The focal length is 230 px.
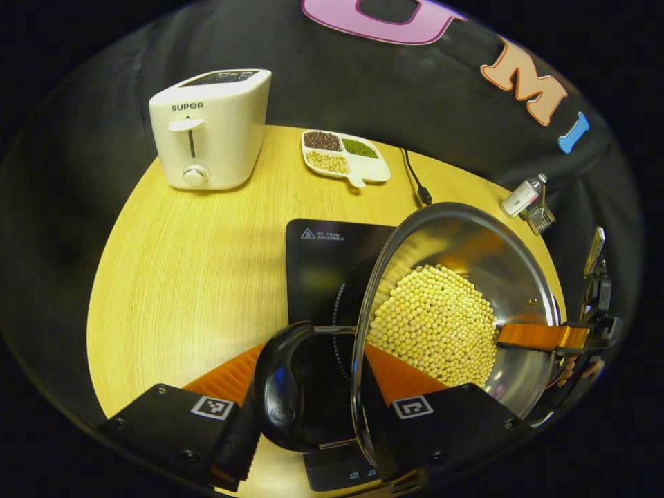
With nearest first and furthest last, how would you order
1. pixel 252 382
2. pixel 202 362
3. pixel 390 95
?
pixel 252 382
pixel 202 362
pixel 390 95

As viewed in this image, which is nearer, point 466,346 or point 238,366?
point 238,366

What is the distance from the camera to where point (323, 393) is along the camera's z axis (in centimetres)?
13.9

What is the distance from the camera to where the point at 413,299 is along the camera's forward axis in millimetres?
186

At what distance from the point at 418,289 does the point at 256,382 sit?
0.531ft

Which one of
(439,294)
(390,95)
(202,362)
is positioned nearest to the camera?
(202,362)

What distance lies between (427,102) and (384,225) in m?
0.36

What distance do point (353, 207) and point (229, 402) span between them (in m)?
0.26

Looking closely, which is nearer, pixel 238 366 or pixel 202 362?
pixel 238 366

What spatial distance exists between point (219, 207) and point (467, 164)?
0.60 meters

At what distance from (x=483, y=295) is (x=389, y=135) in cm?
40.4

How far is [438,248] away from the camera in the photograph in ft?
0.63

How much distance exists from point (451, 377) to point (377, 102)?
1.679ft

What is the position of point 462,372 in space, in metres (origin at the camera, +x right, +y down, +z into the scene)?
(0.135, 0.138, 0.160)

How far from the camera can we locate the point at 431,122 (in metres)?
0.39

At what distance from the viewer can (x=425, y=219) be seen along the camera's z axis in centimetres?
15.1

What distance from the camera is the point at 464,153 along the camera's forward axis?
453 mm

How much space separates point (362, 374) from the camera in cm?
9.5

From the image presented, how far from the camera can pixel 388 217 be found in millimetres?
284

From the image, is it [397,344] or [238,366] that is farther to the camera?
[397,344]

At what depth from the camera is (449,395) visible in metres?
0.06

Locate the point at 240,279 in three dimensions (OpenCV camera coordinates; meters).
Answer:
(-0.086, 0.033, 0.192)

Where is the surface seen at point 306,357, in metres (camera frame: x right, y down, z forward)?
(-0.018, 0.095, 0.150)
